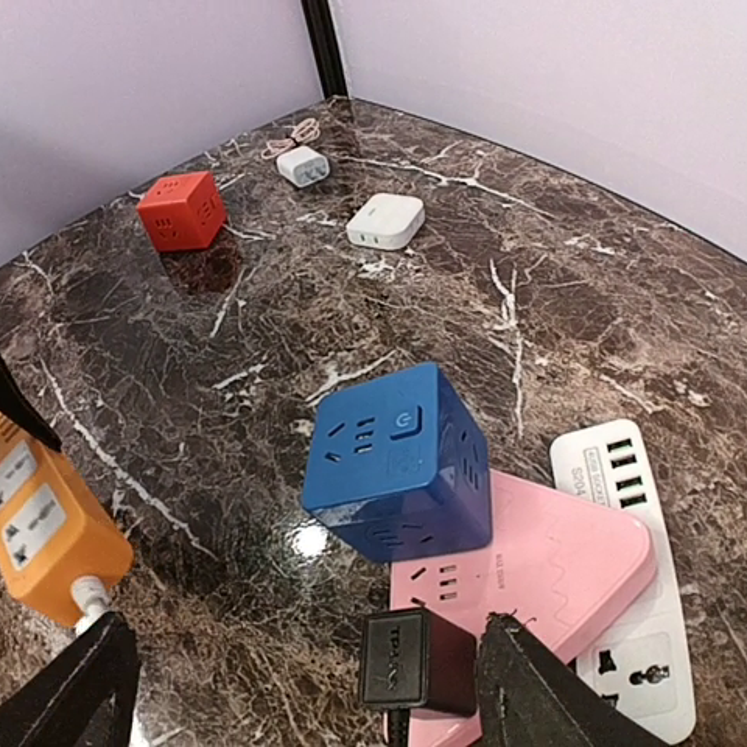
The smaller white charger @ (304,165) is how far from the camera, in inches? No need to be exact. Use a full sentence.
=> The distance from the camera to the smaller white charger @ (304,165) is 21 in.
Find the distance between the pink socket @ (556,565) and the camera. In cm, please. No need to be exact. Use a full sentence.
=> From the lens, the pink socket @ (556,565) is about 19 cm away.
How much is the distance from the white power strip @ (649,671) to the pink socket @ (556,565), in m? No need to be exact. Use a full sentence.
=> The white power strip @ (649,671) and the pink socket @ (556,565) are 0.06 m apart.
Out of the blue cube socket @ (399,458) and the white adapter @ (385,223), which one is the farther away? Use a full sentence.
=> Depth comparison of the blue cube socket @ (399,458) and the white adapter @ (385,223): the farther is the white adapter.
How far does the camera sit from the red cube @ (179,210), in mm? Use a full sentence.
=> In this image, the depth of the red cube @ (179,210) is roughly 472 mm.
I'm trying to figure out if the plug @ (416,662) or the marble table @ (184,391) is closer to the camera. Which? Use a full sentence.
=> Of the plug @ (416,662) and the marble table @ (184,391), the shallower in depth is the plug.
